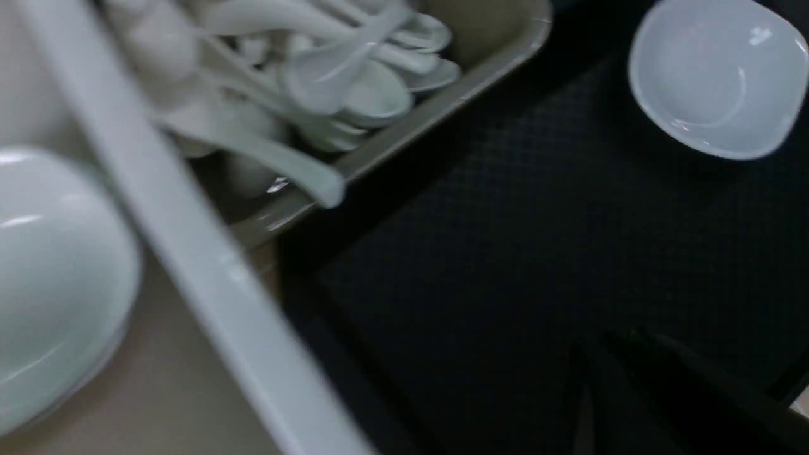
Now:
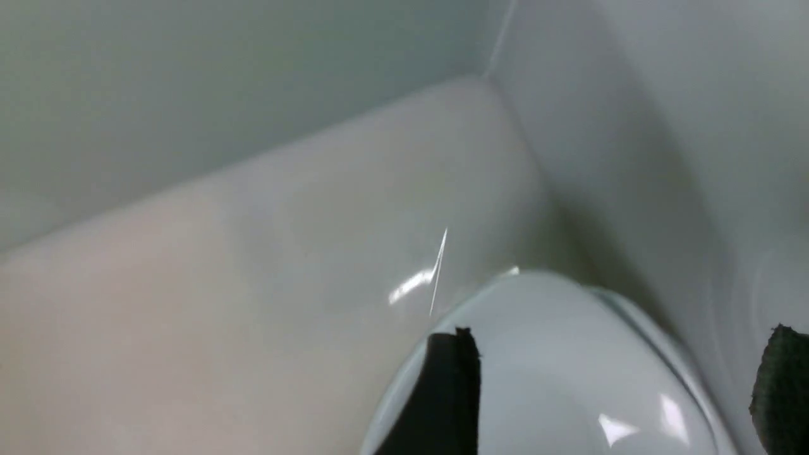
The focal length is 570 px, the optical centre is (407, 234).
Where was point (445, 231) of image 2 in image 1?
out of view
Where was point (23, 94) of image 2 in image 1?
out of view
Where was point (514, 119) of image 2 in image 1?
out of view
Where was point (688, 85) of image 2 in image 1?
out of view
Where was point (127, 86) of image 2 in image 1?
out of view
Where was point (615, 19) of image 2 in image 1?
out of view
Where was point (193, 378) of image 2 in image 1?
out of view
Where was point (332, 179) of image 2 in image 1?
out of view
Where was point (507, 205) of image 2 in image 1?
out of view
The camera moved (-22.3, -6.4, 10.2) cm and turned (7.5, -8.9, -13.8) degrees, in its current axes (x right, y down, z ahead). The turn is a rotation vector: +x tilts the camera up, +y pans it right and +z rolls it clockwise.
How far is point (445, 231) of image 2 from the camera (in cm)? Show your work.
Match in image 1: out of view, so can't triangulate
Depth ≈ 28.2 cm
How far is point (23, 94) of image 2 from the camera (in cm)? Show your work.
Match in image 1: out of view, so can't triangulate
Depth ≈ 20.2 cm
